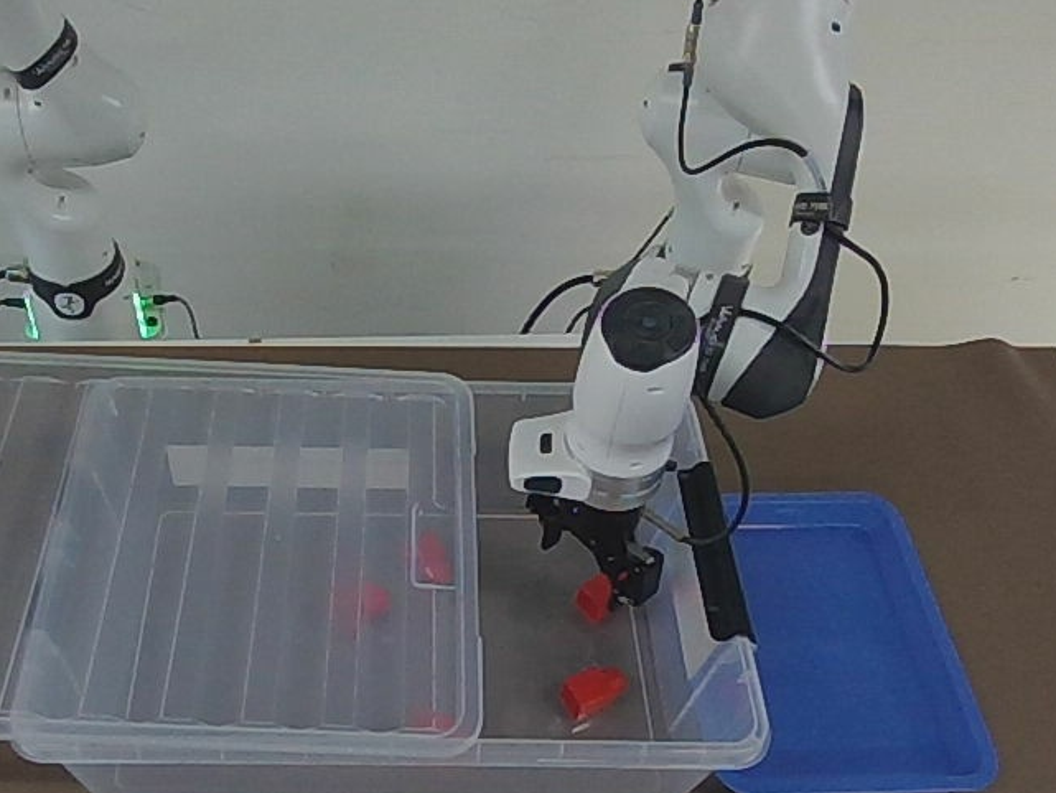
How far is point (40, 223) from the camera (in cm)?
118.7
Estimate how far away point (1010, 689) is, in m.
0.988
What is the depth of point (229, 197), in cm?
177.8
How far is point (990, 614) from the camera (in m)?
1.039
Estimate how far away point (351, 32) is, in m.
1.556
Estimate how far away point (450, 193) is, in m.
1.805
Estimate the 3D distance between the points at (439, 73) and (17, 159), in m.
0.776
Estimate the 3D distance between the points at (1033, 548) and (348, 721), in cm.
80.2
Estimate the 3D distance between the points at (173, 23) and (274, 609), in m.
1.133
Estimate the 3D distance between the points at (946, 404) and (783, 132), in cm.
58.8
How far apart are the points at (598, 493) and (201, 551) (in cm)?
33.4
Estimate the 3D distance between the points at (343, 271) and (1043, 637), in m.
1.337
